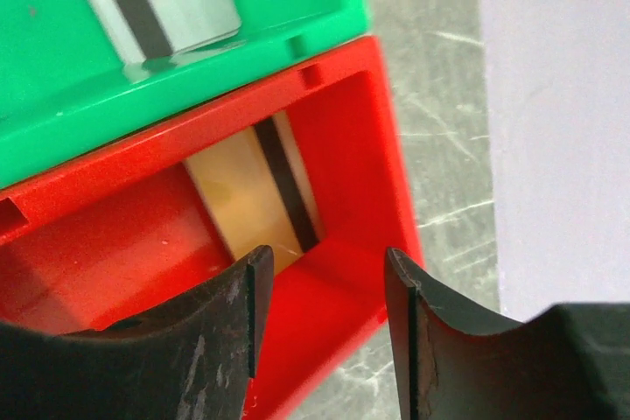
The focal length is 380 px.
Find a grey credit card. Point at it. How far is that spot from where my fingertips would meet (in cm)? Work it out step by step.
Where the fingertips would meet: at (328, 256), depth ≈ 14.9 cm
Grey credit card: at (154, 28), depth ≈ 15.7 cm
Ahead = object depth - fingertip depth = 15.7 - 14.9 = 0.8 cm
Right of the fingertips ≈ -7.3 cm
Down from the fingertips ≈ -9.4 cm
Straight-line distance = sqrt(ahead^2 + right^2 + down^2) = sqrt(0.8^2 + (-7.3)^2 + (-9.4)^2) = 11.9 cm
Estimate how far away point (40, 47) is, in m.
0.138
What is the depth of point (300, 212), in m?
0.217
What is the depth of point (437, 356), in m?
0.067
